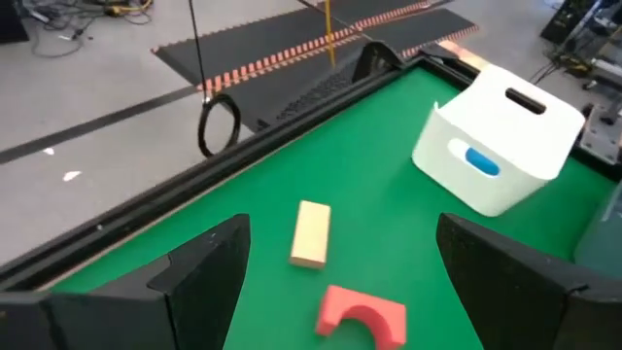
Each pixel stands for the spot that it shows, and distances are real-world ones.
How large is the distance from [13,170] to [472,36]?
137.12 inches

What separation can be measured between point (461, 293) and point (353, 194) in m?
0.249

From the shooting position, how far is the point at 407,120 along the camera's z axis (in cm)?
45.0

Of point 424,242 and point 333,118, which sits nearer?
point 424,242

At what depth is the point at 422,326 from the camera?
263 millimetres

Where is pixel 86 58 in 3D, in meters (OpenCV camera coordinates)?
(-1.251, -0.659, 1.719)

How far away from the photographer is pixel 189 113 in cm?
159.9

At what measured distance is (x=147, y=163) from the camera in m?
1.356

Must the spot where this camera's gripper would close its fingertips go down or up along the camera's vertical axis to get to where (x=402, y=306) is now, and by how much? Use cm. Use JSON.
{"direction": "down", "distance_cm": 7.9}

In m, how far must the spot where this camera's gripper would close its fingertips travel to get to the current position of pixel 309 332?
0.166

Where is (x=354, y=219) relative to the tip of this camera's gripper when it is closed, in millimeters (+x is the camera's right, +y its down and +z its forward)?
(31, 23, 211)

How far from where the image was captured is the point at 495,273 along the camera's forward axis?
0.077 meters

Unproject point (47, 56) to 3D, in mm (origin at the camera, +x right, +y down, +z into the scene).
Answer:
(-1426, -650, 1668)

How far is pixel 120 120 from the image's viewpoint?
148.2cm

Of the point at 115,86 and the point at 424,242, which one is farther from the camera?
the point at 115,86

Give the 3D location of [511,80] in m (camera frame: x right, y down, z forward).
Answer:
(0.280, -0.138, 0.440)

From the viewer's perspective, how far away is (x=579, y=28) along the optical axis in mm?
3030

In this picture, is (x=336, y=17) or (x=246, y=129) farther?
(x=336, y=17)

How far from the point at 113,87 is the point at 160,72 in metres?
0.265

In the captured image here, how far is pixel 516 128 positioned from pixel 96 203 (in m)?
1.360

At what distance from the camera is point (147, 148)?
1409 millimetres

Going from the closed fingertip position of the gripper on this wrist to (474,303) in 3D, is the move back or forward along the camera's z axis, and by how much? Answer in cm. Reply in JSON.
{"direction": "back", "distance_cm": 2.4}

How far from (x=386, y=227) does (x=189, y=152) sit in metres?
1.306

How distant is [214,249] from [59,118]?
70.09 inches

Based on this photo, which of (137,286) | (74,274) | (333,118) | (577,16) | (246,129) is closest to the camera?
(137,286)

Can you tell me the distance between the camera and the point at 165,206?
0.910ft

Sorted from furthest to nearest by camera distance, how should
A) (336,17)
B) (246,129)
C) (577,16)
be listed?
(577,16) → (336,17) → (246,129)
